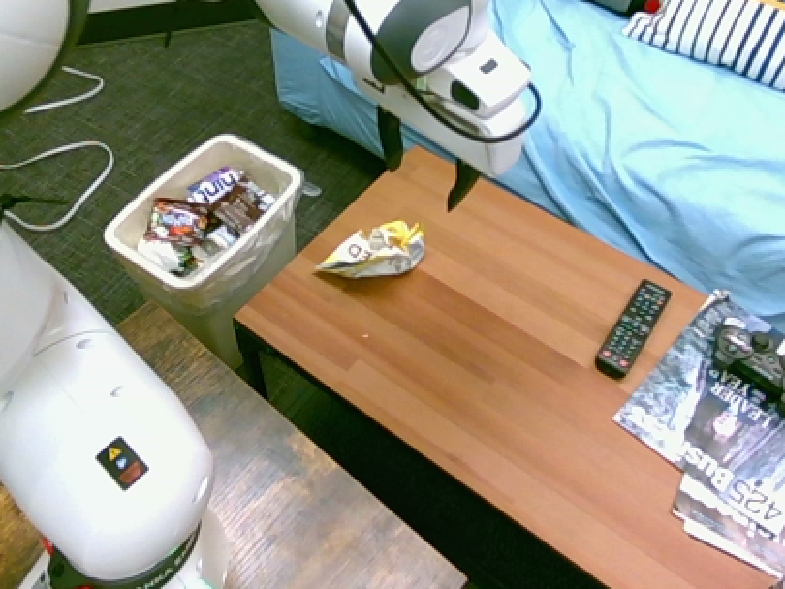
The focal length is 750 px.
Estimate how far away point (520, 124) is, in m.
0.696
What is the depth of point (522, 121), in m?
0.696
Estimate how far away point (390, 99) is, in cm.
77.8
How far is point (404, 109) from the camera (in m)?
0.769
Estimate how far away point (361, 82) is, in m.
0.801
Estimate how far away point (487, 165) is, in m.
0.716
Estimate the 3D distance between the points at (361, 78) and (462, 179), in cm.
15.2
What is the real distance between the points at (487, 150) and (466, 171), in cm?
5.9
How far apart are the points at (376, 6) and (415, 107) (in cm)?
21.2
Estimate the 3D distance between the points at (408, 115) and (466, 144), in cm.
7.7
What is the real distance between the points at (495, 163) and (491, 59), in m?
0.098
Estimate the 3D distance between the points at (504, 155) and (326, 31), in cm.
22.1
